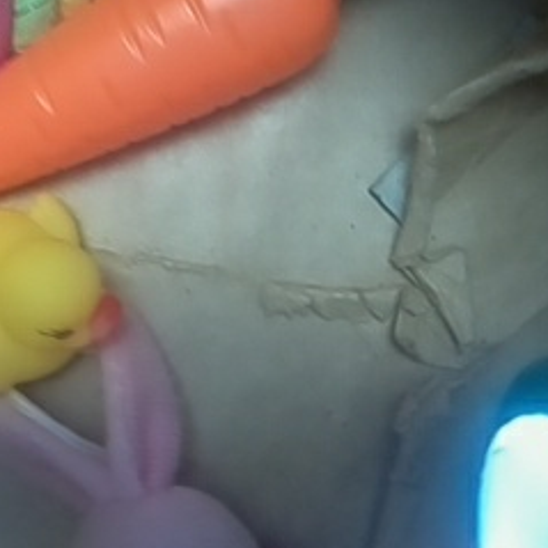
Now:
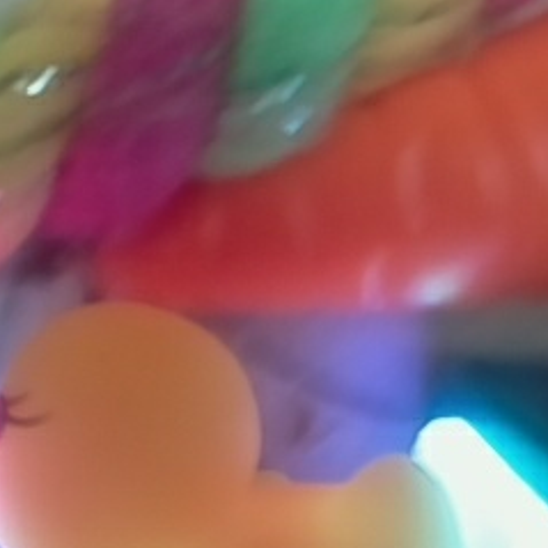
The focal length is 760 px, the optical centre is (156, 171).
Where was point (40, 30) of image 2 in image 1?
out of view
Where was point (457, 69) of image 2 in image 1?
out of view
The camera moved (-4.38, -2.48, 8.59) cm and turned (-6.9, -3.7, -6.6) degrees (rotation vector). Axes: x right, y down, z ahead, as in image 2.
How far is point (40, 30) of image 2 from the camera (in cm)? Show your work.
Match in image 1: out of view, so can't triangulate
Depth ≈ 4.8 cm
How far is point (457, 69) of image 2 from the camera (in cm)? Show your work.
Match in image 1: out of view, so can't triangulate
Depth ≈ 4.8 cm
